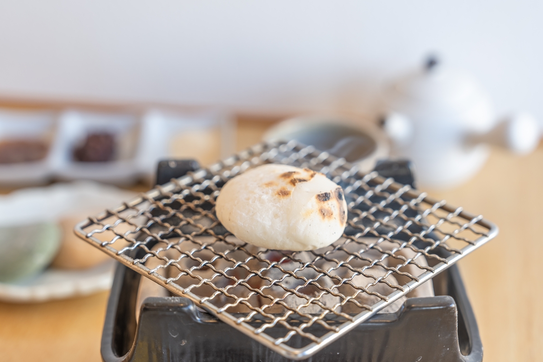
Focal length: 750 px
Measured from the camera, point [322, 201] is 303 mm away.
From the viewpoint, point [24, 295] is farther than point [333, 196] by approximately 109 mm.
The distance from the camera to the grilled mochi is 301 mm.
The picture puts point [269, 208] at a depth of 302 mm.
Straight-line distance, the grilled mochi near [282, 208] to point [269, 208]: 5 mm.
